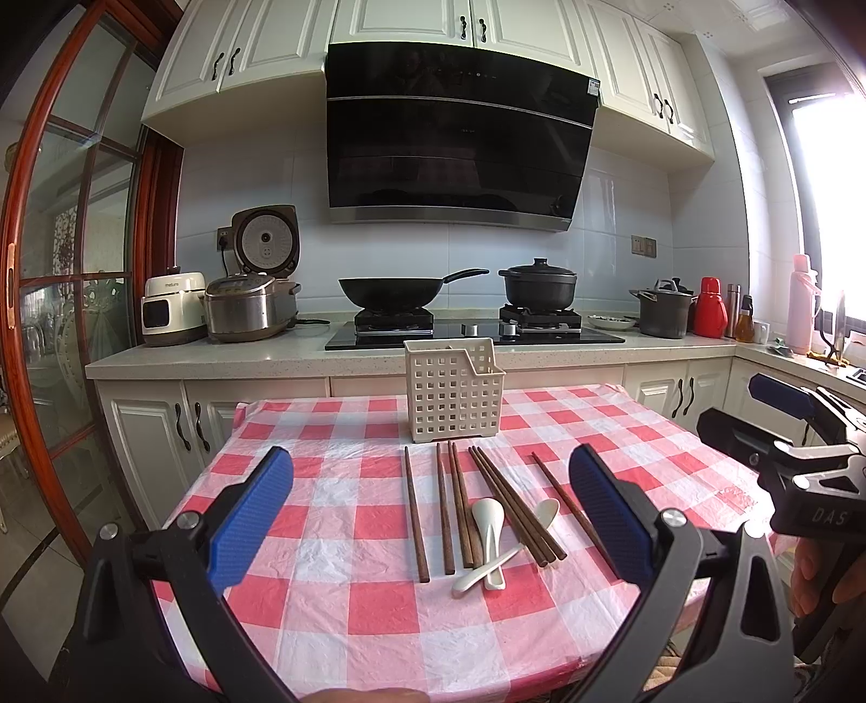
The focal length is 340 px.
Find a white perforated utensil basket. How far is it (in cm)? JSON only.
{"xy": [452, 377], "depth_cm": 49.4}
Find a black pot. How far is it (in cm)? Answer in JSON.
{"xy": [539, 286], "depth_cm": 92.7}
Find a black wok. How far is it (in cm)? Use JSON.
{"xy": [389, 296], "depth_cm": 87.2}
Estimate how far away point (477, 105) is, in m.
0.842
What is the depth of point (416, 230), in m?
1.208
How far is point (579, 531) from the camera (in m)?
0.298
